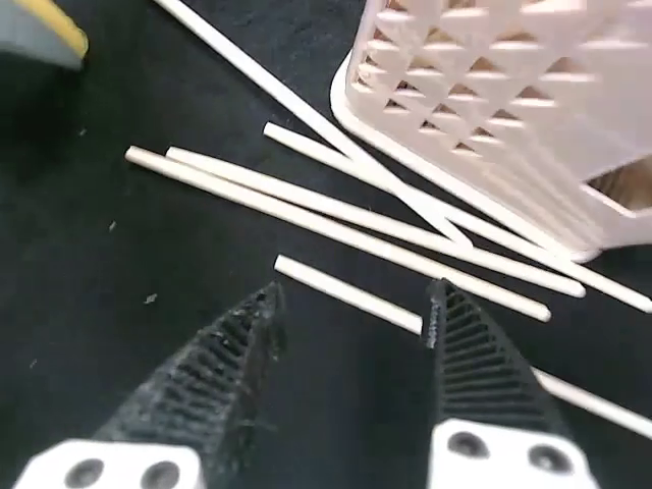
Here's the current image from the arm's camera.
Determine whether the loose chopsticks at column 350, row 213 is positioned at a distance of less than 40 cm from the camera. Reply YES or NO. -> YES
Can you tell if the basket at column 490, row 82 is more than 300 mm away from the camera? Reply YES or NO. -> NO
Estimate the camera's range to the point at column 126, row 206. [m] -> That's 0.201 m.
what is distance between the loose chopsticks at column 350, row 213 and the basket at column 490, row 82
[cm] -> 8.8 cm or so.
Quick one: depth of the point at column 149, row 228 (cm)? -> It's about 20.1 cm away.
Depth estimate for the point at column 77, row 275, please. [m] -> Somewhere near 0.194 m.
